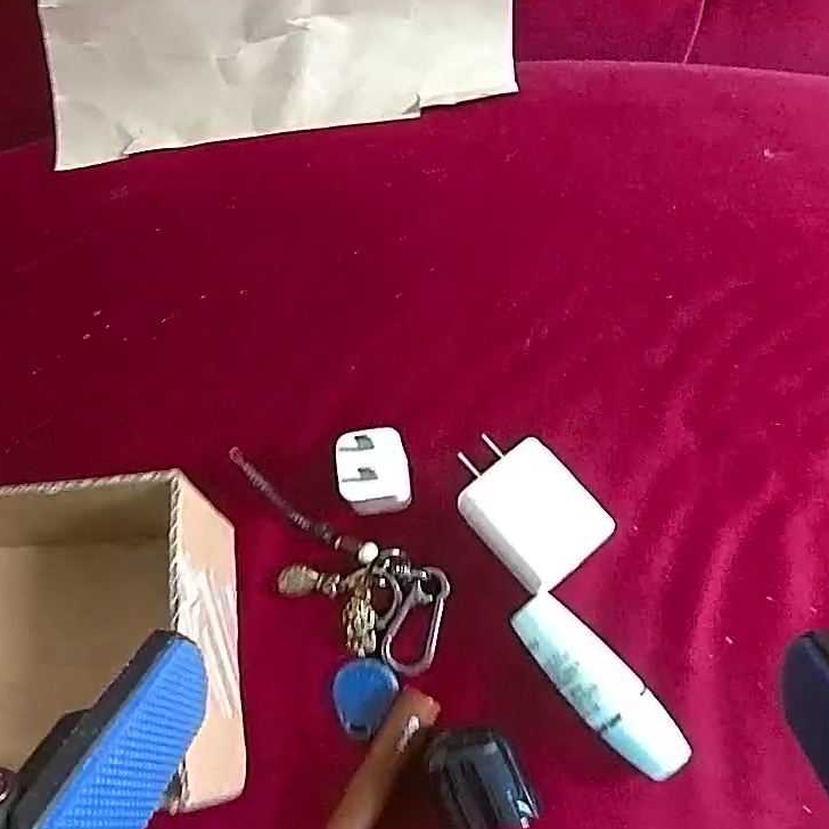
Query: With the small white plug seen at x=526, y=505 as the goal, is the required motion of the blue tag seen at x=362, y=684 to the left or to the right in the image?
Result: right
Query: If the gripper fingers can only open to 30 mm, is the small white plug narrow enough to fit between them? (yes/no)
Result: no
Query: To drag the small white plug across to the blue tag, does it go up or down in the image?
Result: down
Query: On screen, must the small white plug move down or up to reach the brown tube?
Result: down
